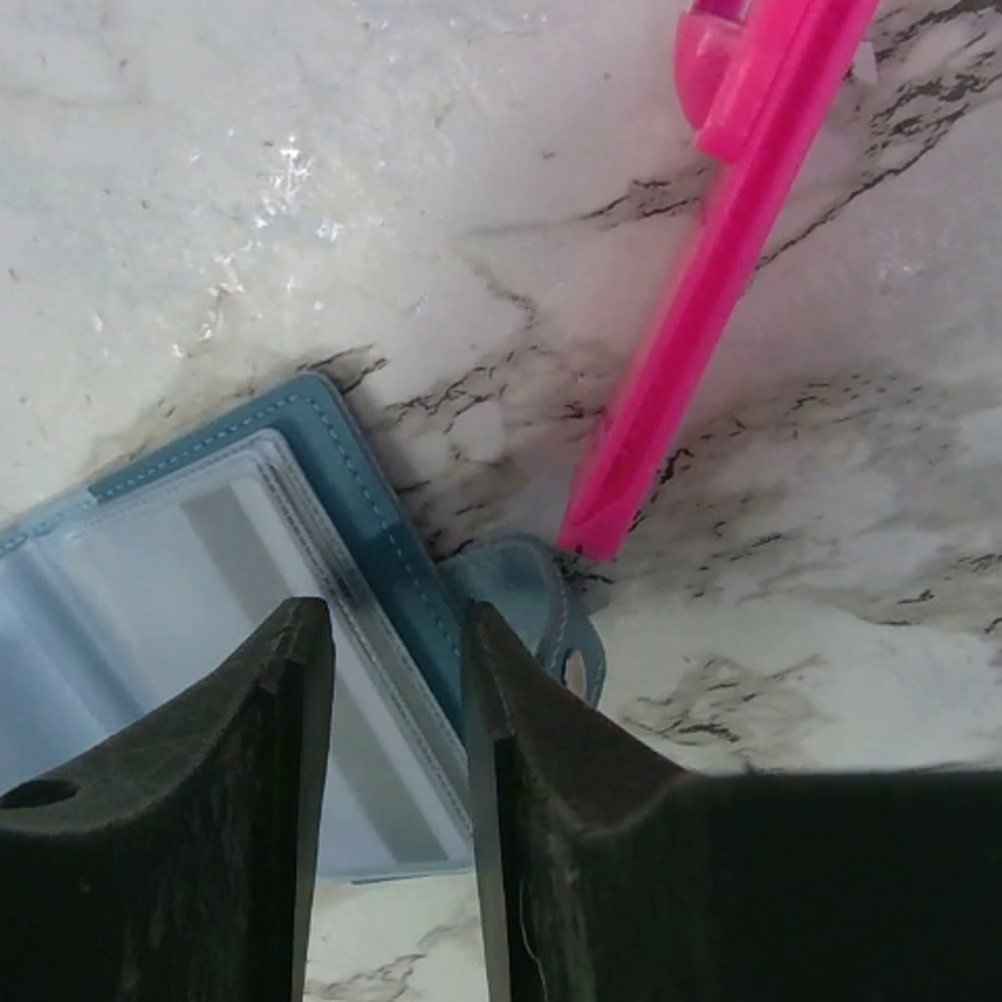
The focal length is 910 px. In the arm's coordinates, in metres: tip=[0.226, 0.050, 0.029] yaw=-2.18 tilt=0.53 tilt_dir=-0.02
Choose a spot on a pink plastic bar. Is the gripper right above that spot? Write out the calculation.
Pink plastic bar: at (760, 57)
Going straight down, the gripper lands at: (414, 589)
Offset right in the image ≈ 0.046 m
Offset up in the image ≈ 0.082 m
Image right, in the arm's axes = (cos(yaw), sin(yaw)) = (cos(-2.18), sin(-2.18)) = (-0.572, -0.820)
Image up, in the arm's axes = (-sin(yaw), cos(yaw)) = (0.820, -0.572)
Move = offset right * image right + offset up * image up = 0.046 * (-0.572, -0.820) + 0.082 * (0.820, -0.572) = (0.041, -0.085) m
Target = tip + move = (0.226, 0.050) + (0.041, -0.085) = (0.267, -0.035) m
Distance to move = sqrt(0.041^2 + (-0.085)^2) = 0.094 m
Lined up (within 0.02 m)? 0.094 >= 0.02, so no
